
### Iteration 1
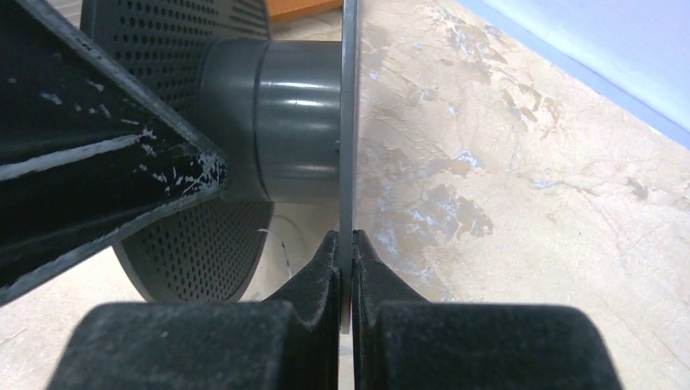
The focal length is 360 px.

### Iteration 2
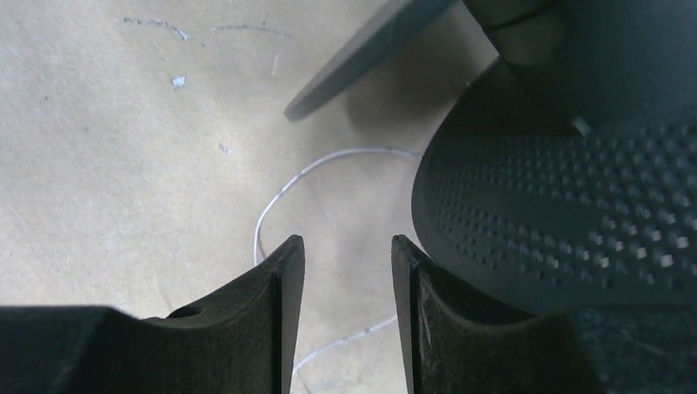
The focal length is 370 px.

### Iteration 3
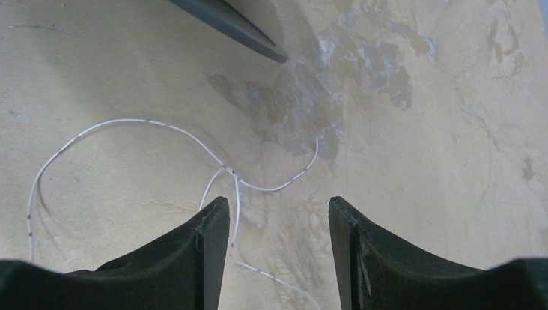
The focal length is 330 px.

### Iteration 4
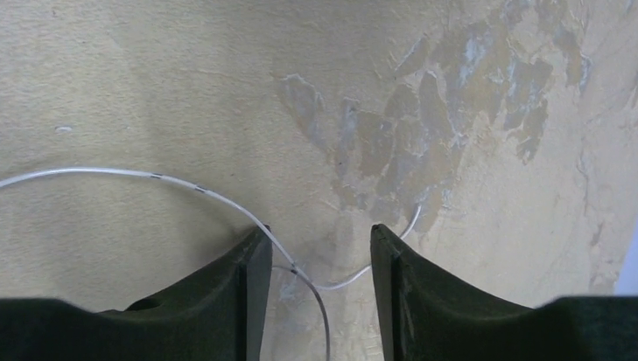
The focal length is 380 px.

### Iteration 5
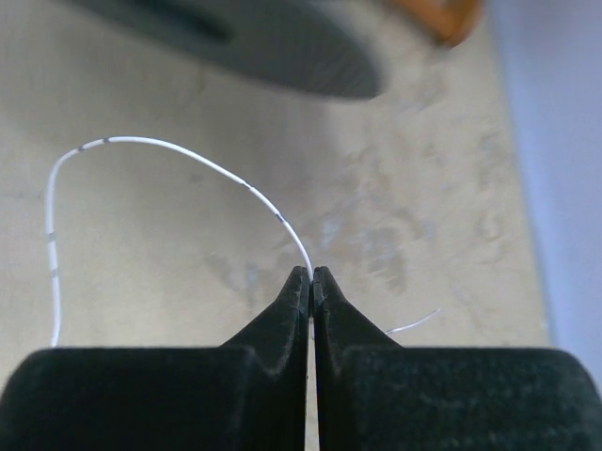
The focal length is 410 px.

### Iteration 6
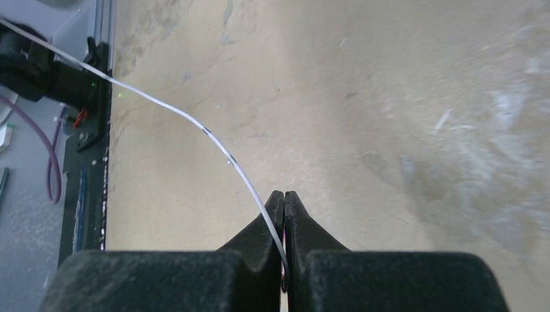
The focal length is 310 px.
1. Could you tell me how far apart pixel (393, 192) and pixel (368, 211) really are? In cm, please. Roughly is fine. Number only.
2
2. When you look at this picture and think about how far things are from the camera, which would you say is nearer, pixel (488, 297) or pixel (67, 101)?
pixel (488, 297)
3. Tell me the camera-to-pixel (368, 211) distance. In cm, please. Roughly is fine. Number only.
22
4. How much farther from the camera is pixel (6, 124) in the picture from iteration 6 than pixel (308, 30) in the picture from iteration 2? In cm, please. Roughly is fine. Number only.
57
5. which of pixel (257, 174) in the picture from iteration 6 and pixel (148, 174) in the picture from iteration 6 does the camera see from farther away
pixel (148, 174) in the picture from iteration 6
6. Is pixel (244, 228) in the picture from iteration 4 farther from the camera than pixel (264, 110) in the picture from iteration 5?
No.
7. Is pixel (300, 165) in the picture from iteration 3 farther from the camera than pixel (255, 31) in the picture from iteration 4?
Yes.
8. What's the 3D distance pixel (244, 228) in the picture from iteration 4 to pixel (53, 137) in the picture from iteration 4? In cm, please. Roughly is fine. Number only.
7
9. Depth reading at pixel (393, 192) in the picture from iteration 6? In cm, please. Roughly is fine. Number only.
21
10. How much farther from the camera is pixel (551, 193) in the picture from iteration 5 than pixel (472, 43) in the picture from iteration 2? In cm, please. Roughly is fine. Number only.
23
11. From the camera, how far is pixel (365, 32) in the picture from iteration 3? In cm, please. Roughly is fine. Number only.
27
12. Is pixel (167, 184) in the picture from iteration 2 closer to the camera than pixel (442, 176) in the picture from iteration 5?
Yes.
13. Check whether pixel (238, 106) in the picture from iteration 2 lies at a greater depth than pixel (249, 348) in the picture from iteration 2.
Yes.
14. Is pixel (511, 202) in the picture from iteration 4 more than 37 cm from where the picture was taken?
No.
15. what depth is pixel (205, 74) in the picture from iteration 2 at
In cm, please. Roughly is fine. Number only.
17
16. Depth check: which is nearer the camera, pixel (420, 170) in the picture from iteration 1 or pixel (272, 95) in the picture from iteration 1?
pixel (272, 95) in the picture from iteration 1
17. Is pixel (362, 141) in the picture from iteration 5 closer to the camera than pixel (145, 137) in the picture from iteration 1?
No.
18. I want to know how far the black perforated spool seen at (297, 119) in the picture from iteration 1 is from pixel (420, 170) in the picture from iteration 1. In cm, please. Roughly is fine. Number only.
17
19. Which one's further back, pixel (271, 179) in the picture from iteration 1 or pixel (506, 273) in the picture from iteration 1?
pixel (506, 273) in the picture from iteration 1
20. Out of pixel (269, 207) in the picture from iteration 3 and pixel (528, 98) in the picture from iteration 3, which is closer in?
pixel (269, 207) in the picture from iteration 3
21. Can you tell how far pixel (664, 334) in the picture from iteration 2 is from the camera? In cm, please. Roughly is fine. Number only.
3
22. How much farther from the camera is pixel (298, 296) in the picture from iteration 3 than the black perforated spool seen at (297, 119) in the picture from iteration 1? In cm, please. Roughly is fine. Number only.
11
